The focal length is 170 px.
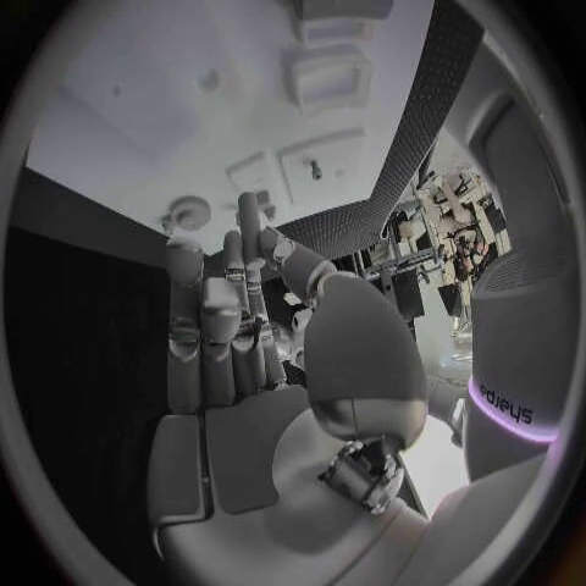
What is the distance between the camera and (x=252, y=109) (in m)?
0.113

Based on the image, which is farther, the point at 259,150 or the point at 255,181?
the point at 255,181

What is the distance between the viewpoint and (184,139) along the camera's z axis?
0.115 m

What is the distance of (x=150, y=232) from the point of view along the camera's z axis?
0.709 feet

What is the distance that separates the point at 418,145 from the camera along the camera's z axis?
6.84 inches

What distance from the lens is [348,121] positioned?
0.138 meters

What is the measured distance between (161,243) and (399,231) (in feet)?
4.914

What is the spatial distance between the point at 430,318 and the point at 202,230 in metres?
4.476

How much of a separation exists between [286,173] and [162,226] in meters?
0.195

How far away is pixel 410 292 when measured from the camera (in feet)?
3.394

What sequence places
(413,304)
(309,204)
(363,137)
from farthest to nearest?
(413,304) → (309,204) → (363,137)

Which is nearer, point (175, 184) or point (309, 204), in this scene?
point (175, 184)

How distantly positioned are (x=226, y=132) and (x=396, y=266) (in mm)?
1323

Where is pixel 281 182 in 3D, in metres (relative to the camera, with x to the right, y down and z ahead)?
(-0.010, -0.127, 0.218)

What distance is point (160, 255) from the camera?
29.0cm

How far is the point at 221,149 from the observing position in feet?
0.470

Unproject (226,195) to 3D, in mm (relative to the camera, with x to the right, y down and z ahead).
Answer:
(-89, -111, 212)

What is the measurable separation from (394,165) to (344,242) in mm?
317

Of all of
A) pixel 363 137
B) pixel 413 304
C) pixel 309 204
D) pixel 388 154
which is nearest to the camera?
pixel 363 137

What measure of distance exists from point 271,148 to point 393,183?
0.260 m

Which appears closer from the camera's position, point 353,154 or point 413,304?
point 353,154

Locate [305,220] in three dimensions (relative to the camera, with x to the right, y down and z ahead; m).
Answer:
(0.037, -0.126, 0.345)

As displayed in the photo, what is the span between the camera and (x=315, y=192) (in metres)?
0.256
